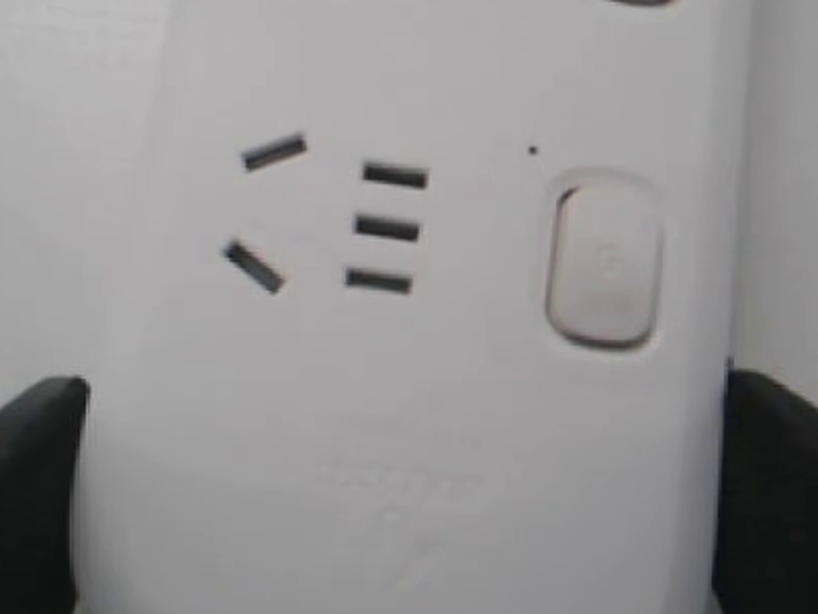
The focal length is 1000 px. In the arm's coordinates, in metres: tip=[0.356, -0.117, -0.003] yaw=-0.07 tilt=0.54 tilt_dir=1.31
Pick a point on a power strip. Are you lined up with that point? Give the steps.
Power strip: at (403, 445)
Where the gripper would land: (407, 489)
Gap right in the picture ≈ -0.003 m
Gap up in the picture ≈ 0.006 m
Picture right, in the arm's axes = (cos(yaw), sin(yaw)) = (cos(-0.07), sin(-0.07)) = (0.998, -0.070)
Picture up, in the arm's axes = (-sin(yaw), cos(yaw)) = (0.070, 0.998)
Move = gap right × picture right + gap up × picture up = -0.003 × (0.998, -0.070) + 0.006 × (0.070, 0.998) = (-0.003, 0.006) m
New position = tip + move = (0.356, -0.117) + (-0.003, 0.006) = (0.353, -0.111) m
Distance to move = √((-0.003)² + 0.006²) = 0.007 m
Lined up (within 0.02 m)? 0.007 < 0.02, so yes
